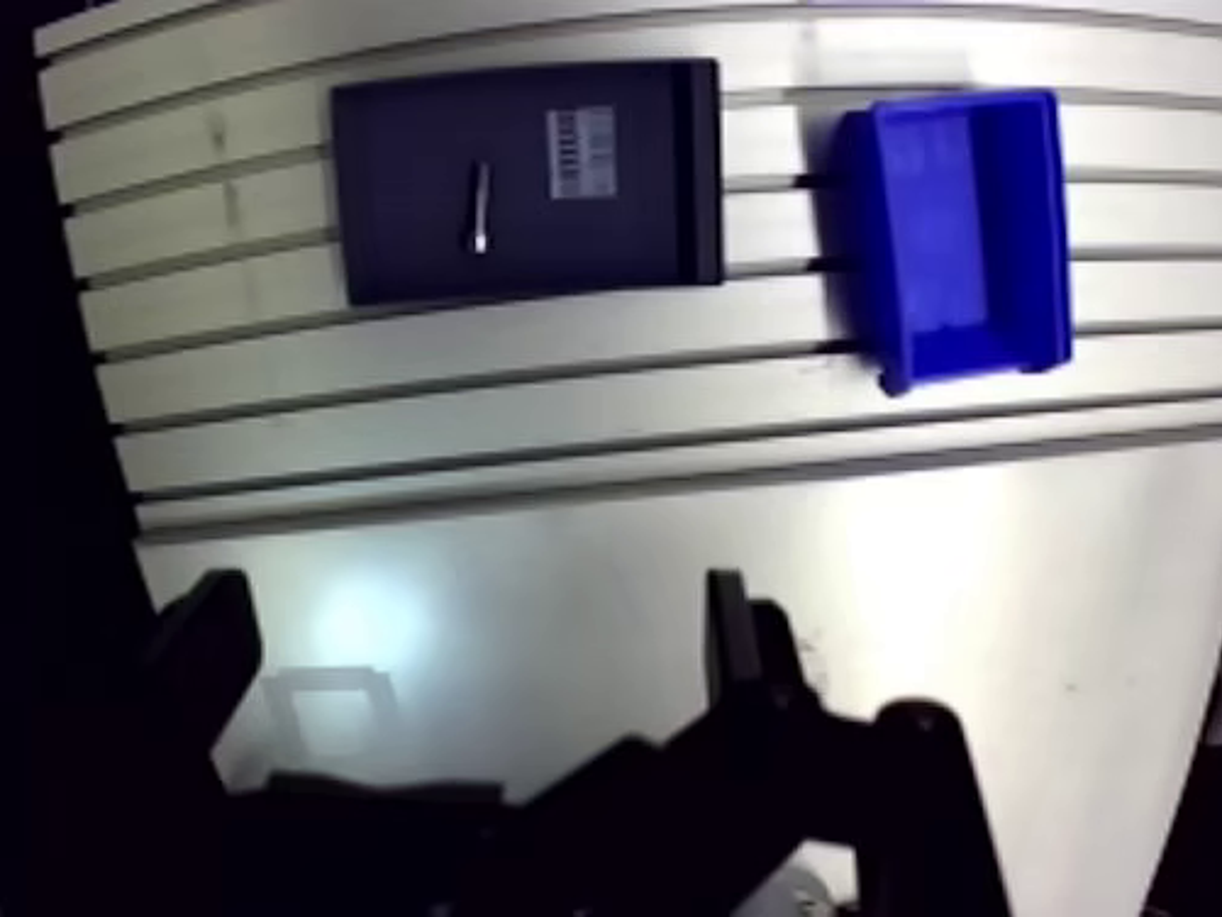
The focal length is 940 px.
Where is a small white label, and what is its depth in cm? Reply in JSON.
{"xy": [579, 125], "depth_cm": 48.6}
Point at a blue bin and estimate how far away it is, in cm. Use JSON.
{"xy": [950, 157], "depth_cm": 50.1}
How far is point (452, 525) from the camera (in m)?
0.574
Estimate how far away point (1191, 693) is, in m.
0.645
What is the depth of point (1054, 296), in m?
0.468
